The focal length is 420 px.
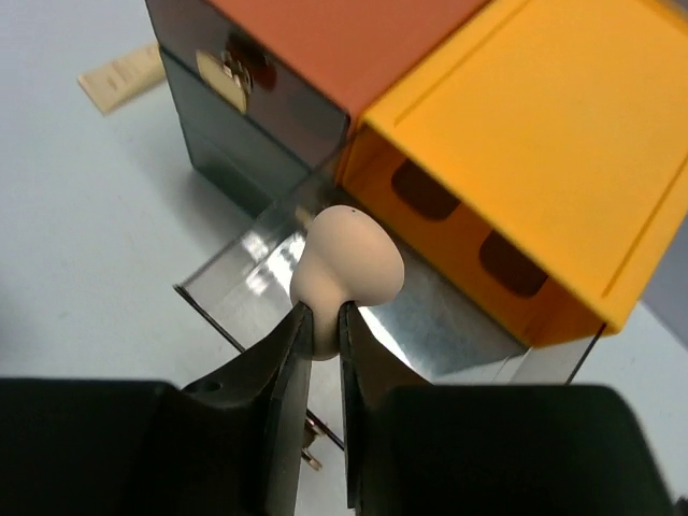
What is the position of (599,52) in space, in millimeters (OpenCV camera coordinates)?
(154, -129, 252)

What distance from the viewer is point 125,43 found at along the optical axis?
478 millimetres

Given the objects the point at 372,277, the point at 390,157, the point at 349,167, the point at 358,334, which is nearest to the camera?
the point at 358,334

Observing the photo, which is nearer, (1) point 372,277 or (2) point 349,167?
(1) point 372,277

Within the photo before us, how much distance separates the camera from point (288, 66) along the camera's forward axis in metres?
0.214

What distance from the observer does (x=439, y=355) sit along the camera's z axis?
35.5cm

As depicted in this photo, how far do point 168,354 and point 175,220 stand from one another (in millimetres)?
131

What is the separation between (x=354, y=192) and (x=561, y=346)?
148 mm

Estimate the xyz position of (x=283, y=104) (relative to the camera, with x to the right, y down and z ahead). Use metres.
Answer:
(-0.035, -0.092, 0.242)

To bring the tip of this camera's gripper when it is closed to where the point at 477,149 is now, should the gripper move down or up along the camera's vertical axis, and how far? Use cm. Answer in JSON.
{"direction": "up", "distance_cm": 7.4}

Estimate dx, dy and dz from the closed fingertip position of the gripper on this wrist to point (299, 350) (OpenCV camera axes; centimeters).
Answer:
(-0.5, 0.5, -4.4)

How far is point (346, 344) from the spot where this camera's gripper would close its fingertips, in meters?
0.047

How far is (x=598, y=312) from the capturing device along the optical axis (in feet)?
0.630

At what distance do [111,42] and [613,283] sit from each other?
548 millimetres

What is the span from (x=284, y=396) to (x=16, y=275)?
15.97 inches

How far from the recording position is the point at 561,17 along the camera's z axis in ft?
0.840

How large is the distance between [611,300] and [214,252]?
33.3 centimetres

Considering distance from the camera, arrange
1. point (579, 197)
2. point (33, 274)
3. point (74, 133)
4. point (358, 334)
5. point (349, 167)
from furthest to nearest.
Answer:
1. point (74, 133)
2. point (33, 274)
3. point (349, 167)
4. point (579, 197)
5. point (358, 334)

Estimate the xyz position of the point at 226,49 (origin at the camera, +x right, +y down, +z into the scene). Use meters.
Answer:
(-0.068, -0.123, 0.240)

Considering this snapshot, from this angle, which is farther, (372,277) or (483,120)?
(483,120)

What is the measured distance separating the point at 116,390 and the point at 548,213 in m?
0.212

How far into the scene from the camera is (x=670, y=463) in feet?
1.378

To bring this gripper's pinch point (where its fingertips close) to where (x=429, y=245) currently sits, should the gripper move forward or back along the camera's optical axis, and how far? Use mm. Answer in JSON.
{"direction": "forward", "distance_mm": 115}

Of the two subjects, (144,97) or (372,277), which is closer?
(372,277)

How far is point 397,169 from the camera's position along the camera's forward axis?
0.913 feet

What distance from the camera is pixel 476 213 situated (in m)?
0.201

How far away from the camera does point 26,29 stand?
0.461 meters
